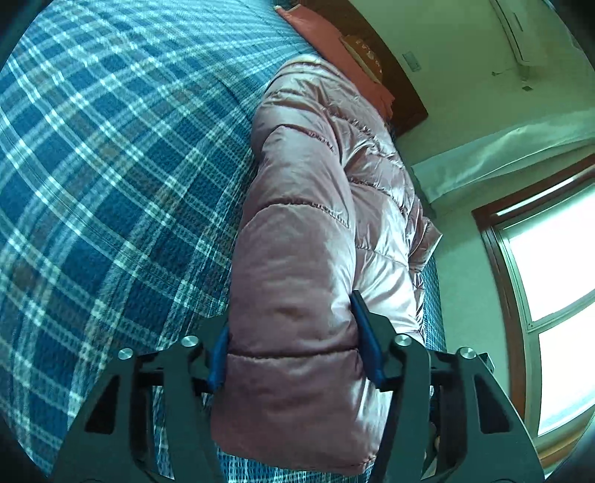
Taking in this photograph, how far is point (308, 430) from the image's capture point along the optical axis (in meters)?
0.06

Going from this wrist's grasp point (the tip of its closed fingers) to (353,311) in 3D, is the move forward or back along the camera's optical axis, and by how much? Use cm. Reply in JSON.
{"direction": "back", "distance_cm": 3.1}

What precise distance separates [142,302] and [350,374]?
0.10 meters

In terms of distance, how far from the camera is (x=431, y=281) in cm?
70.8

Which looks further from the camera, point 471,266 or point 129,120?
point 471,266

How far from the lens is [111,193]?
9.1 centimetres

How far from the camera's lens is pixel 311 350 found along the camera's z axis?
0.263ft

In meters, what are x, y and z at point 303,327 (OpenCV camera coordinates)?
(0.002, 0.033, 0.083)

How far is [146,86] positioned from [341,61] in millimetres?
1220

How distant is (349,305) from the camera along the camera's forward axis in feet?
0.33

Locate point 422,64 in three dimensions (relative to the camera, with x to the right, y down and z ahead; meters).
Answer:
(0.958, -1.363, 1.177)

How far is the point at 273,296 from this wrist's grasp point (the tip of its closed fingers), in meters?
0.04

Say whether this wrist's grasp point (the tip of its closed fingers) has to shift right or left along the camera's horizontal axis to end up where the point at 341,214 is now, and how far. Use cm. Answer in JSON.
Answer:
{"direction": "right", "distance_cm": 2.3}

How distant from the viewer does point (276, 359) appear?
7.8 centimetres

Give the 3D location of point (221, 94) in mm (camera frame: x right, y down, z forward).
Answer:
(-75, -146, 186)

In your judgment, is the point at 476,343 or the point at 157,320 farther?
the point at 476,343

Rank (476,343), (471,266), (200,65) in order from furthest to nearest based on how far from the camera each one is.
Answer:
(471,266)
(476,343)
(200,65)

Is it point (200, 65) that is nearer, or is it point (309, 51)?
point (200, 65)

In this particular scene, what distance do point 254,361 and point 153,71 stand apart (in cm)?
21.9

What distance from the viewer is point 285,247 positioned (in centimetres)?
9.8

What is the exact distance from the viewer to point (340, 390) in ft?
0.24

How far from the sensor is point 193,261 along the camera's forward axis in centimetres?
12.3

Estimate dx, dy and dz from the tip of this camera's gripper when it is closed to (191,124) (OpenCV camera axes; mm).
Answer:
(-82, -125, 18)

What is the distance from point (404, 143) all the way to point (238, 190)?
1809mm

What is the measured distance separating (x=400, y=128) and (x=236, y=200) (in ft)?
6.21

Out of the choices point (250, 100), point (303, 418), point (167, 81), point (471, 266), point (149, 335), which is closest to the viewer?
point (303, 418)

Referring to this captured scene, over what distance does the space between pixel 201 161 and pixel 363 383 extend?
0.540 ft
